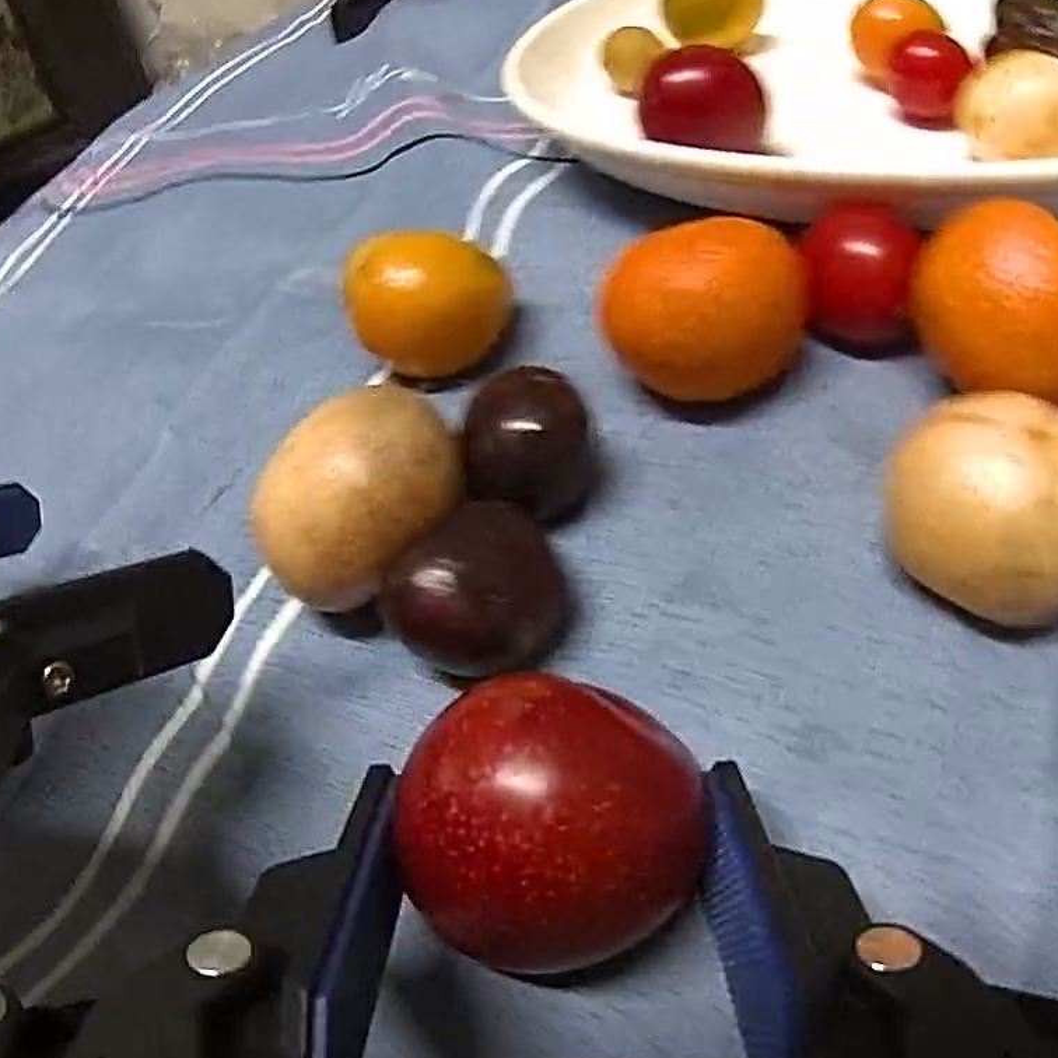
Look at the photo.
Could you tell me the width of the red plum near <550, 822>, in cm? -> roughly 3.9cm
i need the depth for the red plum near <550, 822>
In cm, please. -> roughly 9.7cm
